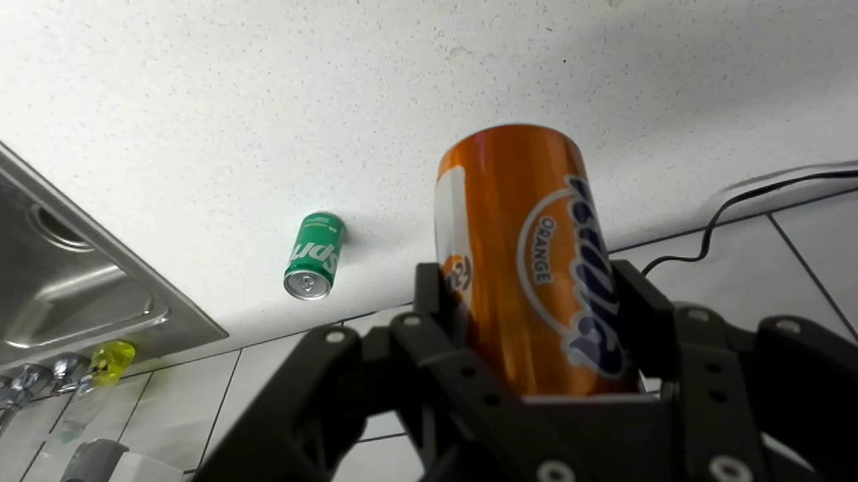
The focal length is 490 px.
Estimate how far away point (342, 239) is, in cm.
60.6
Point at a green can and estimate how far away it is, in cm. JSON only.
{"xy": [315, 252], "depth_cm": 55.6}
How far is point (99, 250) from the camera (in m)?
0.69
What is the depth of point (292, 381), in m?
0.10
